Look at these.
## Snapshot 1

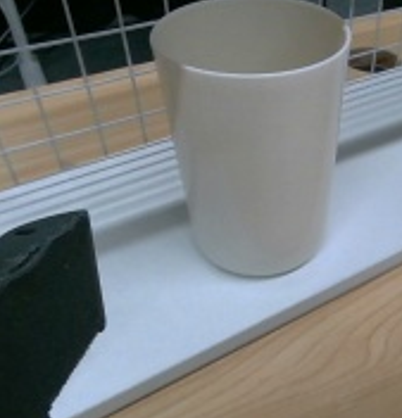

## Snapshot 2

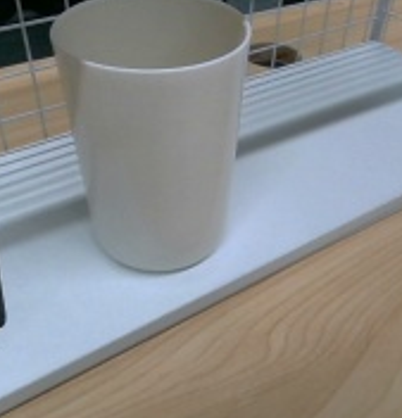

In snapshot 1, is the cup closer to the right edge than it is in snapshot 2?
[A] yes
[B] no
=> [A] yes
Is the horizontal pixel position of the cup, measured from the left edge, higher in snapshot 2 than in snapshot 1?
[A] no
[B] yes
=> [A] no
